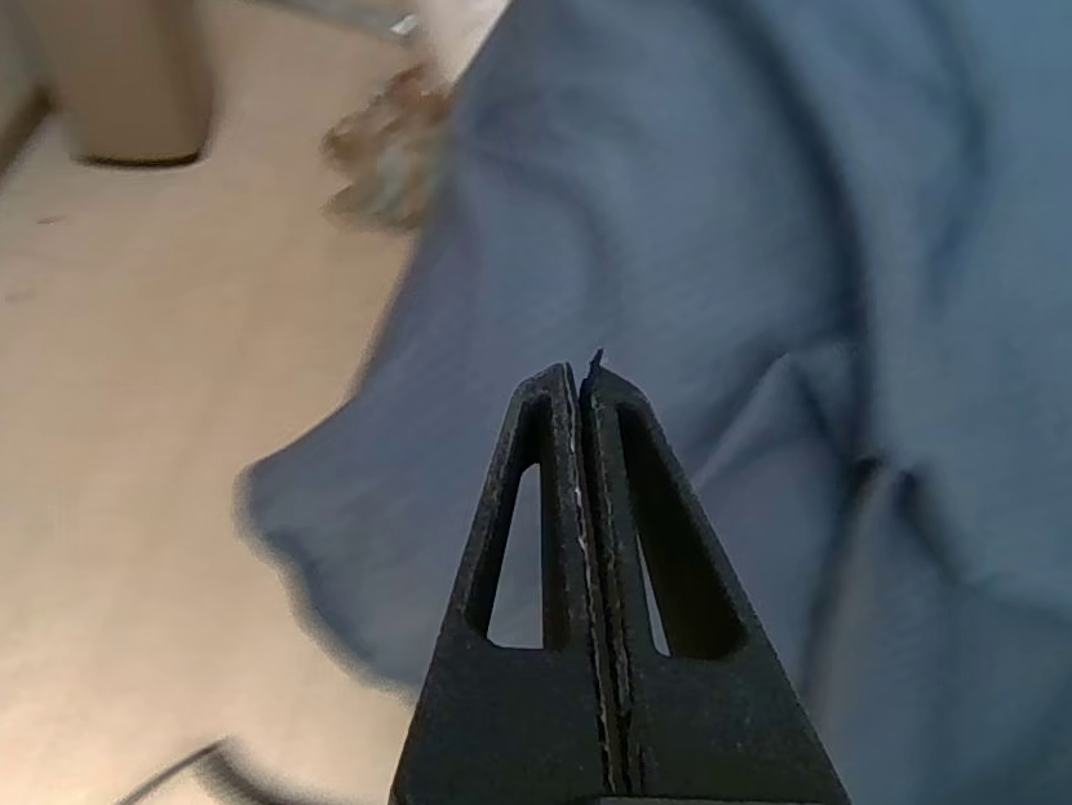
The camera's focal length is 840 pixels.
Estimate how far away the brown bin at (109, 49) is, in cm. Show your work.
Real size ≈ 19.6 cm
Endpoints: (47, 63), (198, 30)
Apparent size = √((198 - 47)² + (63 - 30)²) = 155 px
Depth = focal length × real size / apparent size = 840 × 19.6 / 155 = 106.2 cm
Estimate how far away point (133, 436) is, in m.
1.016
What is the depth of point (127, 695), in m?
0.852
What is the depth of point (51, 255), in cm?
116.0
